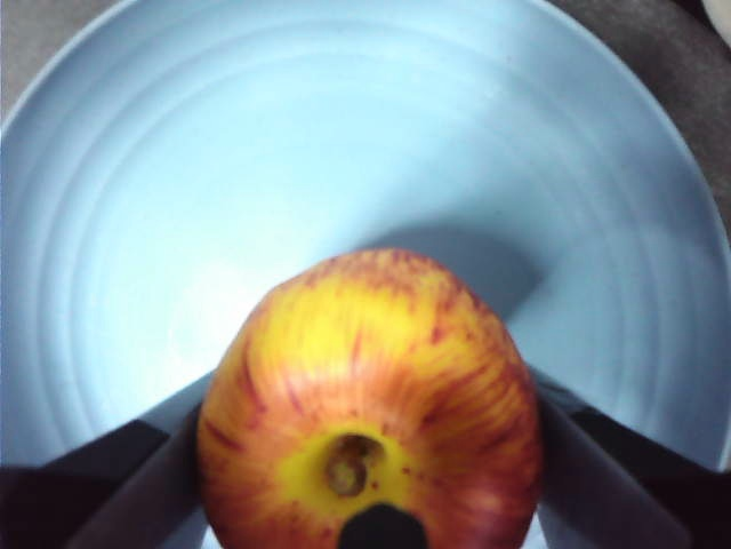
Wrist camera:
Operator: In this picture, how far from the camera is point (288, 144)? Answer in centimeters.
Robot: Estimated at 14.4 cm.
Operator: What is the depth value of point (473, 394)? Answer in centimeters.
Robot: Roughly 8.4 cm.
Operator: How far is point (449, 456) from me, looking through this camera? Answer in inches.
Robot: 3.2 in.
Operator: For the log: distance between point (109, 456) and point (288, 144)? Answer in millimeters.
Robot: ~91 mm
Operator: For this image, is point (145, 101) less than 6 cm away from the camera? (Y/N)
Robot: N
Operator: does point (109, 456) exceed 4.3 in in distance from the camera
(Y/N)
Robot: N
